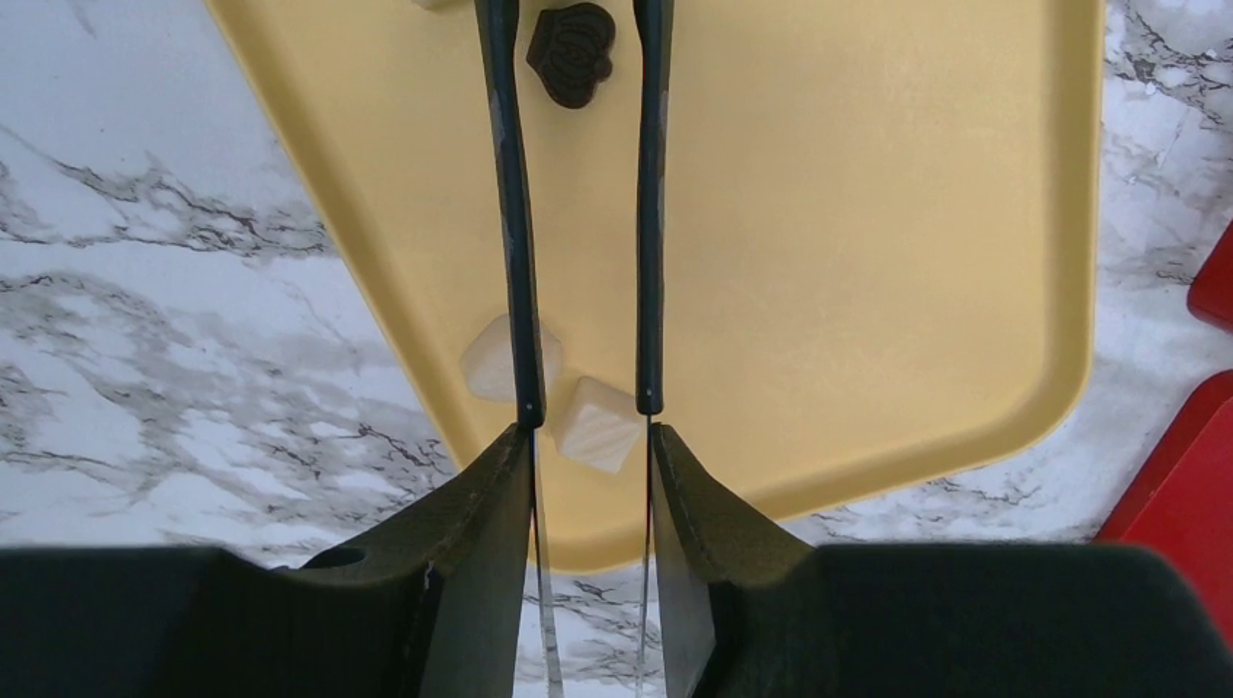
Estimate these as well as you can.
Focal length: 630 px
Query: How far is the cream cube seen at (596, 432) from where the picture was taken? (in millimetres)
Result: 213 mm
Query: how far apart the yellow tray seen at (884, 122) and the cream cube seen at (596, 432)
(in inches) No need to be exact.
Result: 5 in
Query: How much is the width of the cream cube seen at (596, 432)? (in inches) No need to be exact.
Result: 1 in
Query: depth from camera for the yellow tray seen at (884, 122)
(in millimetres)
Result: 188 mm
